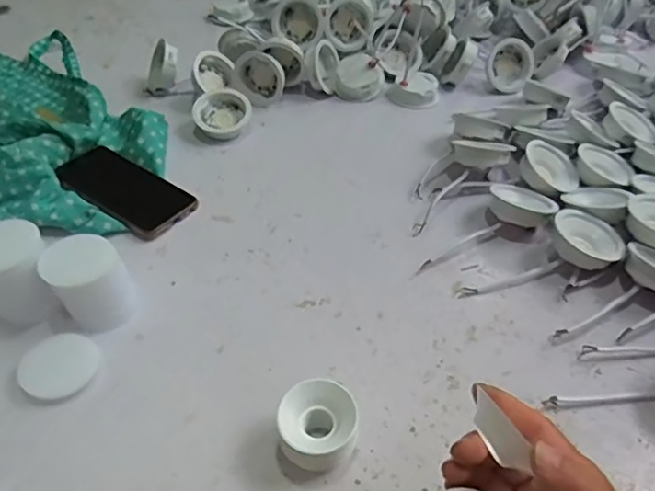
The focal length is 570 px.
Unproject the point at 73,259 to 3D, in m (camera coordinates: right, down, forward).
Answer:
(-0.212, 0.012, 0.480)

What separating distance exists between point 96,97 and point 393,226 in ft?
1.36

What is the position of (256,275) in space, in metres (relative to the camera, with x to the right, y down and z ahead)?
(-0.070, 0.029, 0.558)

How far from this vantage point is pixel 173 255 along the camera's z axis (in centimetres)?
57.5

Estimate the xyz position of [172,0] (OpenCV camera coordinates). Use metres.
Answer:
(-0.280, -0.443, 1.035)

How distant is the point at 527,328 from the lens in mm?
513

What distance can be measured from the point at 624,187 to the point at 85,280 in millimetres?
553

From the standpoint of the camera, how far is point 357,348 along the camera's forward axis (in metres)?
0.50

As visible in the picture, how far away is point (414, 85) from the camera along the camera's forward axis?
30.67 inches

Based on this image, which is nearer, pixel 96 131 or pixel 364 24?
pixel 96 131

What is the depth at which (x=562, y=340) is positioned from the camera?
499 mm

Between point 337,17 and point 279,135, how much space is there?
214mm

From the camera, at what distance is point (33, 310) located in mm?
518

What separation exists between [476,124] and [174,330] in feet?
1.35

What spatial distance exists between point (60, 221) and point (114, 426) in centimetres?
24.0

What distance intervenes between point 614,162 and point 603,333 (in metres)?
0.24

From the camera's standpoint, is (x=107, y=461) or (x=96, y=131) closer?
(x=107, y=461)

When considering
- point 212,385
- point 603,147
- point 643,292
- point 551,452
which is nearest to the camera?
point 551,452

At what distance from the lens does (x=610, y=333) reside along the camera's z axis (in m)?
0.51

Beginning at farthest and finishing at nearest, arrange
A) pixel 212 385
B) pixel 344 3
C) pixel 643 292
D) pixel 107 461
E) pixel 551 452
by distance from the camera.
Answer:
pixel 344 3 > pixel 643 292 > pixel 212 385 > pixel 107 461 > pixel 551 452

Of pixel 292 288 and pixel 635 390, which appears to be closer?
pixel 635 390

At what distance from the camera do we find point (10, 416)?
458 millimetres

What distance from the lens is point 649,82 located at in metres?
0.80
